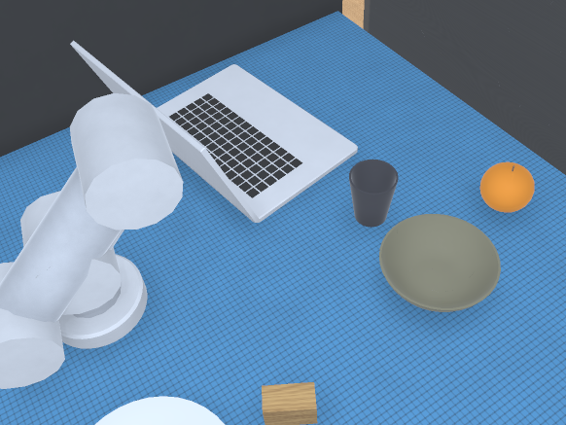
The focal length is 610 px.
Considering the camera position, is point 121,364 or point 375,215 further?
point 375,215

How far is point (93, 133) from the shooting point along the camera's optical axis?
2.181 ft

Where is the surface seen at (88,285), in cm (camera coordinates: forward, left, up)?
(74.5, 24.0, -9.0)

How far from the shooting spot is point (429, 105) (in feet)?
3.645

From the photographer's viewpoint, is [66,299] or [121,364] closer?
[66,299]

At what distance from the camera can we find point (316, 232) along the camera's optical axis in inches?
36.90

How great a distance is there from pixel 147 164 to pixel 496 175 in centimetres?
52.9

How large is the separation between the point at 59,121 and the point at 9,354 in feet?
1.749

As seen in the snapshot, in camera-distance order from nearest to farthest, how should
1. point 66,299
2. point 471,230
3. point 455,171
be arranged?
1. point 66,299
2. point 471,230
3. point 455,171

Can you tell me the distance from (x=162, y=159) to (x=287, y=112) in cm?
48.9

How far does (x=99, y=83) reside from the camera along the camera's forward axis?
111.1 centimetres

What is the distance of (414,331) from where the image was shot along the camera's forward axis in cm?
81.9

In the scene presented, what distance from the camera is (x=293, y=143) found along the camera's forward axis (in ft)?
3.449

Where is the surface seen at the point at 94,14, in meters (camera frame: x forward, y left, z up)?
(1.022, 0.318, 0.335)

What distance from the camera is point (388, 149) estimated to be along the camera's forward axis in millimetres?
1045

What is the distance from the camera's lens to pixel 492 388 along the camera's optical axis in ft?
2.500

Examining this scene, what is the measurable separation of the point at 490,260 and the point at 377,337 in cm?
19.1
